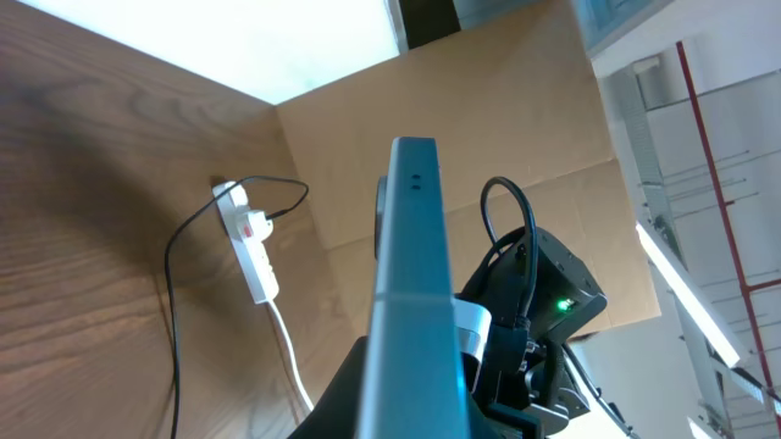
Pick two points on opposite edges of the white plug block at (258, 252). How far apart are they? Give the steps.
Physical size ≈ 19.3 cm
Opposite edges: (234, 188), (275, 295)
Size in the image = √((275 − 234)² + (295 − 188)²) = 115 px
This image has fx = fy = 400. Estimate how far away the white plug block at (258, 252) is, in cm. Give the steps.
Distance from the camera = focal length × physical size / size in the image = 400 × 19.3 / 115 = 67.1 cm
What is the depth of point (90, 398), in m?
0.345
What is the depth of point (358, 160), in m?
1.047
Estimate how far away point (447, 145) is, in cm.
100.4
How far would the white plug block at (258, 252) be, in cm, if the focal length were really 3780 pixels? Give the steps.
Distance from the camera = focal length × physical size / size in the image = 3780 × 19.3 / 115 = 634.4 cm
